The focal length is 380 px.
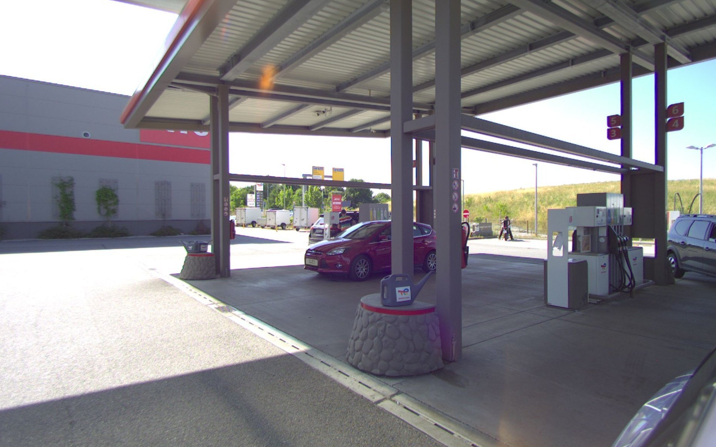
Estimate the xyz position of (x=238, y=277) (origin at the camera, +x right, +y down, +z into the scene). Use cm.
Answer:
(-296, 129, 935)

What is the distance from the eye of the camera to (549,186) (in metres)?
65.1

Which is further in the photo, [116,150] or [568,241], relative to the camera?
[116,150]

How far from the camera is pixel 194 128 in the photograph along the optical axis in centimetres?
1430

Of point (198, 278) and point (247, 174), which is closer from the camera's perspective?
point (198, 278)

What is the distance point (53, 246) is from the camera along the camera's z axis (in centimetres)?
1836

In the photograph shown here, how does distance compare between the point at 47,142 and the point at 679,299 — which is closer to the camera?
the point at 679,299

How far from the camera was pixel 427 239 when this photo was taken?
10.6 m

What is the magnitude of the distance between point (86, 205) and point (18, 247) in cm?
681

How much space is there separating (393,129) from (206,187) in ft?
87.5

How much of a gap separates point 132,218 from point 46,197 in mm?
4678

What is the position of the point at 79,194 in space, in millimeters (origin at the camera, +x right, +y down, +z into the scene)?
(-17552, -1750, 23581)

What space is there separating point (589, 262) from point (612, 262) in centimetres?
81

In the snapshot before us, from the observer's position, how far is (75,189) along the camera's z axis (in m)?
23.5

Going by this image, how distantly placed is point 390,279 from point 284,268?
3.57 meters

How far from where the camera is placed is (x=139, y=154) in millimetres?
25623

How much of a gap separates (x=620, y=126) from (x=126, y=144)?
27204 millimetres

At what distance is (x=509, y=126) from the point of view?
466 centimetres

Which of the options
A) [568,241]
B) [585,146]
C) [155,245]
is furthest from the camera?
[155,245]

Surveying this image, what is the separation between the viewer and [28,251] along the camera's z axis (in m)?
16.1

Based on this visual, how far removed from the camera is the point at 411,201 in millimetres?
4544

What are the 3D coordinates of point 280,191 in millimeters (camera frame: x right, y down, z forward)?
(-10500, -4154, 50840)

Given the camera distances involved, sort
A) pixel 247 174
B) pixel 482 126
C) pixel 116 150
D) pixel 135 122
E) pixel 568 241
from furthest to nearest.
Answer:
pixel 116 150
pixel 135 122
pixel 247 174
pixel 568 241
pixel 482 126
